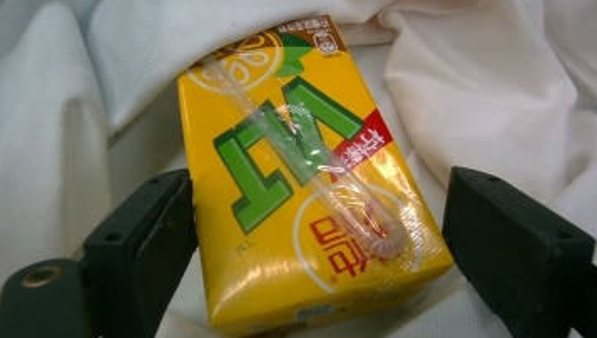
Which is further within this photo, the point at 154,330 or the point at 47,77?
the point at 47,77

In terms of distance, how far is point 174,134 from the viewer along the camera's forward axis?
157 millimetres

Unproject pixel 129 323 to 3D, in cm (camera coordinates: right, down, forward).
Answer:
(-3.0, 2.8, 6.3)

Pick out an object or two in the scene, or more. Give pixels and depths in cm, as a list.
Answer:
- yellow juice carton [306,193]: 10.2 cm

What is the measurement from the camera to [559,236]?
0.216ft

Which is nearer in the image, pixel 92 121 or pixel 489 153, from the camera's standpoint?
pixel 92 121

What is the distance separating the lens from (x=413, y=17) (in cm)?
16.9

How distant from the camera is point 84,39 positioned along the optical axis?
0.428 feet

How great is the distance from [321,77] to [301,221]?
5.4 centimetres

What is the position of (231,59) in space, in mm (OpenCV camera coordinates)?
(-24, -39, 129)

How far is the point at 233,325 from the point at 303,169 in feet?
0.150

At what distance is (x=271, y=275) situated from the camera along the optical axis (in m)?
0.090

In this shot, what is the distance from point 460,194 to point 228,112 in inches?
2.83

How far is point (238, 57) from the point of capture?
0.423ft

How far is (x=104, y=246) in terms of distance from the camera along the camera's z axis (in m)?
0.060

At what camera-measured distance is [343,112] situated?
11.8 cm

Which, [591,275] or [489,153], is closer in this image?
[591,275]

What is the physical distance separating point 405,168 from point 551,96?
0.083 meters
